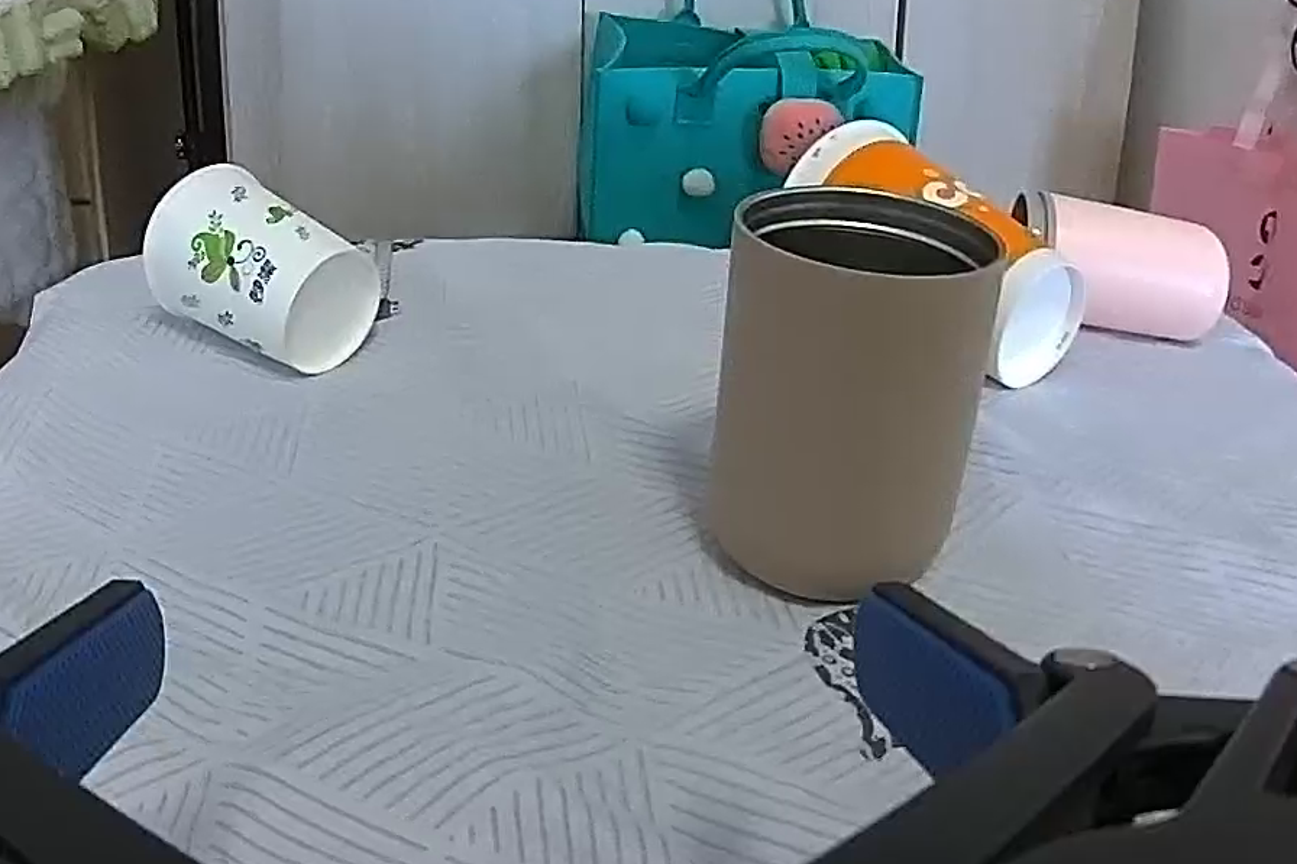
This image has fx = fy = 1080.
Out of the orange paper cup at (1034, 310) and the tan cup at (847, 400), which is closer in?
The tan cup is closer to the camera.
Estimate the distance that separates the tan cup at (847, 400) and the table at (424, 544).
approx 0.128 metres
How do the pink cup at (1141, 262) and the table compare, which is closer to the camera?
I'd say the table.
